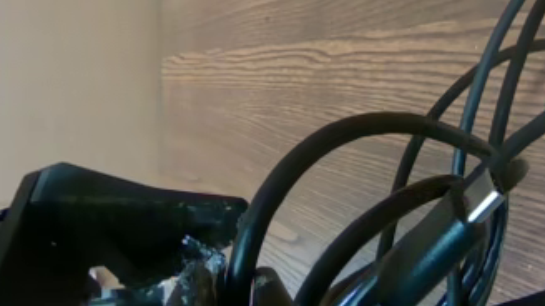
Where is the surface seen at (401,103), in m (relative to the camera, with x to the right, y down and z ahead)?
(0.079, -0.031, 0.336)

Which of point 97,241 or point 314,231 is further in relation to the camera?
point 314,231

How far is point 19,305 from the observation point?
0.598 ft

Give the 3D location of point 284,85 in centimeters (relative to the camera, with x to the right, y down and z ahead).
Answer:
(1.1, -6.0, 47.6)

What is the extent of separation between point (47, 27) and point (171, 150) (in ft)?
0.865

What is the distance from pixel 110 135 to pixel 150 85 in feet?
0.333

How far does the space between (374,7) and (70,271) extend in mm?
248

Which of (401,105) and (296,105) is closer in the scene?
(401,105)

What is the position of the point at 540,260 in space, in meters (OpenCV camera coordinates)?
(0.123, 0.048, 0.259)

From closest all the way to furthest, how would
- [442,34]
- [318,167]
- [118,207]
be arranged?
[118,207] → [442,34] → [318,167]

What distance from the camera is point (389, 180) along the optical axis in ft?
1.157

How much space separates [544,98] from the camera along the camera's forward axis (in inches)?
9.79

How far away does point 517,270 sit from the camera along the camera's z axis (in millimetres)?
271

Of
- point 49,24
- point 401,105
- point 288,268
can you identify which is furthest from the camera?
point 49,24

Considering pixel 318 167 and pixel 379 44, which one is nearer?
pixel 379 44

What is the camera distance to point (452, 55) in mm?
296

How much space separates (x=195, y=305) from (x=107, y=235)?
0.448 ft

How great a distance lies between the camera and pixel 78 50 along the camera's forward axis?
2.643 feet

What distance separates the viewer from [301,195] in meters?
0.461

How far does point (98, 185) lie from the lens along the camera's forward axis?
0.651 ft

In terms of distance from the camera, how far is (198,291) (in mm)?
82

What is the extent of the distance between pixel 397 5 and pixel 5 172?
0.662 m

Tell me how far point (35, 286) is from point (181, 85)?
1.940 feet
